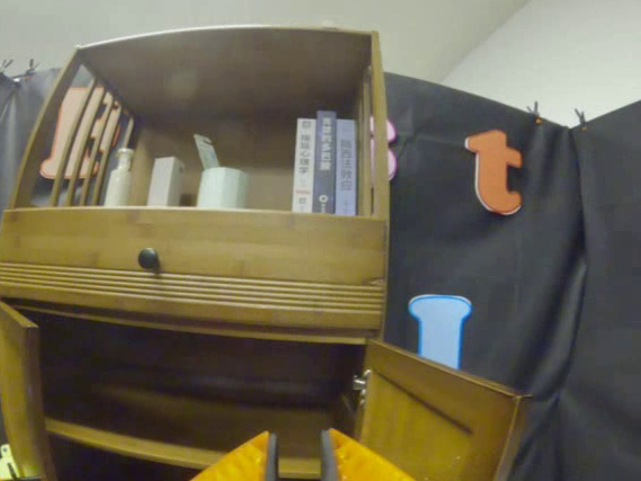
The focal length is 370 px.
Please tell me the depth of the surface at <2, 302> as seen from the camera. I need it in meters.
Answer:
0.314
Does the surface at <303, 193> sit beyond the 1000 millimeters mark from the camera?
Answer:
No
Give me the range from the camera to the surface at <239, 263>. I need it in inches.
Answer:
13.8
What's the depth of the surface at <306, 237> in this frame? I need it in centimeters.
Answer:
36.2
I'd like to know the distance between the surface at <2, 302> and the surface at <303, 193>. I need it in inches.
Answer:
18.7
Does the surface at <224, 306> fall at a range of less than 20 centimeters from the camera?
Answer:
No
